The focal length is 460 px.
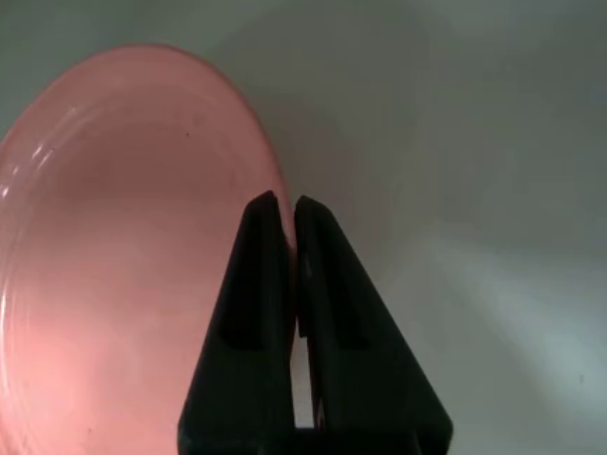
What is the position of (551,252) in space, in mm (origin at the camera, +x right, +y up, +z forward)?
(71, -7, 140)

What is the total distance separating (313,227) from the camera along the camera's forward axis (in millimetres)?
105

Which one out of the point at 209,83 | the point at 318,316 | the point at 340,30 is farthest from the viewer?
the point at 340,30

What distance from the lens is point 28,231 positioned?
0.17 m

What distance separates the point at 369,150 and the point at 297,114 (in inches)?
1.31

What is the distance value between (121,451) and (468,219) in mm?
133

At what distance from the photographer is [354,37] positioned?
0.19 m

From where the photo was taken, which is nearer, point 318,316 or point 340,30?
point 318,316

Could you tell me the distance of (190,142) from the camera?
144 millimetres

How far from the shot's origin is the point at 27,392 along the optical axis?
16.0cm

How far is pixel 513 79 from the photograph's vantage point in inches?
6.59

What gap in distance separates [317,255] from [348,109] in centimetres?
9.5

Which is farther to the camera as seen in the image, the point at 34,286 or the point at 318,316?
the point at 34,286

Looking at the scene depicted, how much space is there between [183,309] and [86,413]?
5.3 centimetres

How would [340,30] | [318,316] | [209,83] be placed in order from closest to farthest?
[318,316] < [209,83] < [340,30]

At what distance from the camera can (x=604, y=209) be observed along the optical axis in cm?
14.2

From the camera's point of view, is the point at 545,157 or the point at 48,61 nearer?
the point at 545,157

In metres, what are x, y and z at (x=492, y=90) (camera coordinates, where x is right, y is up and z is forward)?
(0.066, 0.048, 0.167)

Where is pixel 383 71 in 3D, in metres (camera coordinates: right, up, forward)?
(0.031, 0.061, 0.182)

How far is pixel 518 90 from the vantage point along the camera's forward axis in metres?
0.17

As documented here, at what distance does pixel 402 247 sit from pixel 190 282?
6.9 cm

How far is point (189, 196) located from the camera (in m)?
0.15
